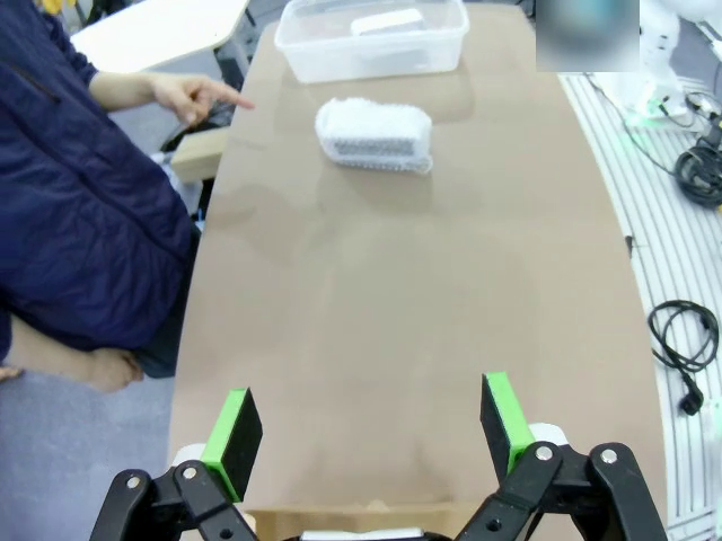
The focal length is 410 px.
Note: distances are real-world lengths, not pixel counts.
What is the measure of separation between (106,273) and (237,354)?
0.787ft

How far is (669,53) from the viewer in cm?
58.8

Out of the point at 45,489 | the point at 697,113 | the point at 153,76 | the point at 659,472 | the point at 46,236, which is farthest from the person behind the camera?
the point at 45,489

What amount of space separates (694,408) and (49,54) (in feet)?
3.579

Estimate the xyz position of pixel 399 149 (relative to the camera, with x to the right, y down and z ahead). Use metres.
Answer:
(0.048, -0.170, 0.524)

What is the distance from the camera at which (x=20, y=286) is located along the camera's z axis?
40.4cm

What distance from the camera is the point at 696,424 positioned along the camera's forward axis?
0.466 m

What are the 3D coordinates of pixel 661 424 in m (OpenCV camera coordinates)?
(0.353, 0.174, 0.372)

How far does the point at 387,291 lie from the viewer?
492mm

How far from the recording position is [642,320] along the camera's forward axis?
43.0 centimetres

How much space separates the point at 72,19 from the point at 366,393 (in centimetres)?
456.7

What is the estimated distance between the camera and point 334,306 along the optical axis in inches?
19.41

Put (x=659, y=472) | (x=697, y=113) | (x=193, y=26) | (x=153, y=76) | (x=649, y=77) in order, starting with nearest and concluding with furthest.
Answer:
(x=659, y=472), (x=153, y=76), (x=649, y=77), (x=697, y=113), (x=193, y=26)

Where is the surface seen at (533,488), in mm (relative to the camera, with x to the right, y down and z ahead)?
(39, 48, 80)

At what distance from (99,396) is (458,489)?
170.9cm

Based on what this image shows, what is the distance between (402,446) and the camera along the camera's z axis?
0.412 meters

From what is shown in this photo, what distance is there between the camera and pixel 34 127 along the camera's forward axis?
0.376 m

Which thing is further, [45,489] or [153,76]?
[45,489]

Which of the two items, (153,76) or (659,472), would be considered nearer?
(659,472)

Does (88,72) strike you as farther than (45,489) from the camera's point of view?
No

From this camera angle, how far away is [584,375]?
1.361ft

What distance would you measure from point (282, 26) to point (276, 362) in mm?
574

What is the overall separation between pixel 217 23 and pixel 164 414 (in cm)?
139.7
